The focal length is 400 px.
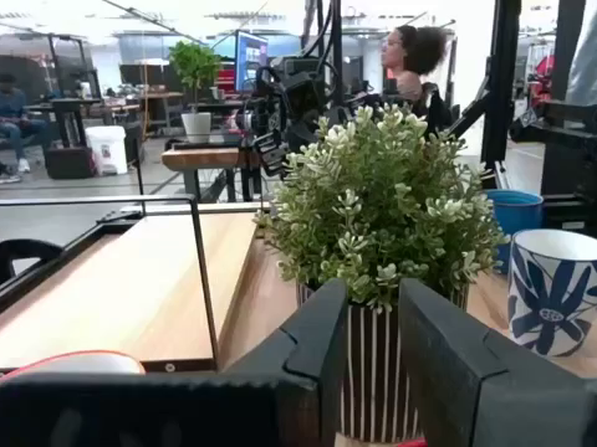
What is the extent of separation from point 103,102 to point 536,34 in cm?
431.1

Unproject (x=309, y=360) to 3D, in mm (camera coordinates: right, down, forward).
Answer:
(2, 21, 63)

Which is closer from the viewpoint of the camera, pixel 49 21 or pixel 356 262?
pixel 356 262

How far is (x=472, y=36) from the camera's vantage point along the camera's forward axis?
11.084 feet

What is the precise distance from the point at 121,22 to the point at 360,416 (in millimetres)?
4996

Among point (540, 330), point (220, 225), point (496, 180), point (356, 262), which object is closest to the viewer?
point (356, 262)

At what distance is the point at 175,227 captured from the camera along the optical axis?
662 millimetres

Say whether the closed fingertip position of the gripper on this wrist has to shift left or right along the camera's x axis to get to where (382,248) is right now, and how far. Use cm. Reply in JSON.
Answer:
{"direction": "right", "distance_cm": 2.9}

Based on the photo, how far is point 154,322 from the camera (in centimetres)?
39.0

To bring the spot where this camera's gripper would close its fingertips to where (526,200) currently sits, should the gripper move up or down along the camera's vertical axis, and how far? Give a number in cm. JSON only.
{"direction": "up", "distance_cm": 5.2}

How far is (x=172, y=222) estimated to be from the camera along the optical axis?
685 mm

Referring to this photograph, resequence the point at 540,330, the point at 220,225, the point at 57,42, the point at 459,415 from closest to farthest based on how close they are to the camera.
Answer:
the point at 459,415 < the point at 540,330 < the point at 220,225 < the point at 57,42

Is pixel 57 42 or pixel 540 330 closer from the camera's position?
pixel 540 330

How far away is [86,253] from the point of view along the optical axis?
69.3cm

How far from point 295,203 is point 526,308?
253 mm

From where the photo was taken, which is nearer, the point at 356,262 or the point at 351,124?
the point at 356,262

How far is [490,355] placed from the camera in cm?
6.2

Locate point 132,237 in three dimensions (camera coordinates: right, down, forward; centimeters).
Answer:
(-24.5, 2.1, 62.6)

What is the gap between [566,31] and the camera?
1972 millimetres

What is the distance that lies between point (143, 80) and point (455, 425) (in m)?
5.04

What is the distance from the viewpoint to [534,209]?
0.49m

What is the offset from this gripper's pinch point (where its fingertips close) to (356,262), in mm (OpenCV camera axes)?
(12, 3, 123)

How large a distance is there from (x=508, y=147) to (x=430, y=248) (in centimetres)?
58.6

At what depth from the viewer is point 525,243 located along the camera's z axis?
0.37 metres

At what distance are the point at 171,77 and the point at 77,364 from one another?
15.680ft

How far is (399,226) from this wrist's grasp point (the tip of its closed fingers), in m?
0.14

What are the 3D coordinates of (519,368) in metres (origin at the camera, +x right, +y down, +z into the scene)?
(0.033, 0.022, 0.057)
